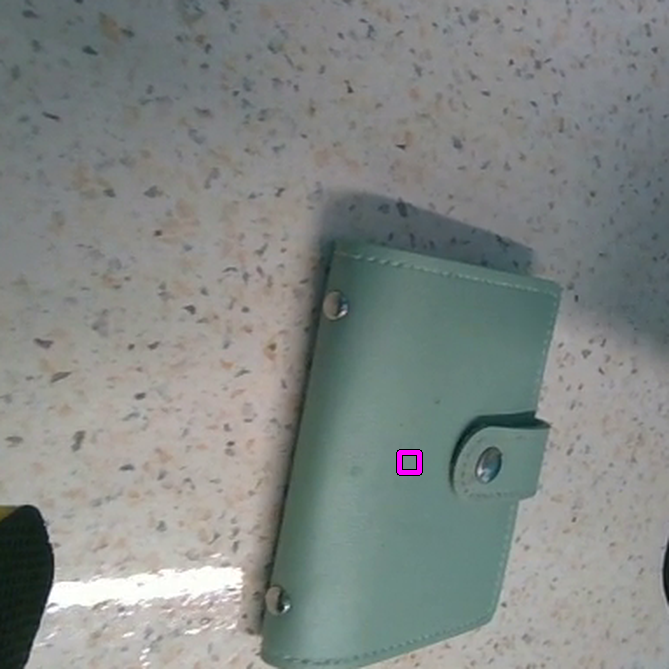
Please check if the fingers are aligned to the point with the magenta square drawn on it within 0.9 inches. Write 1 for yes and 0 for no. 0
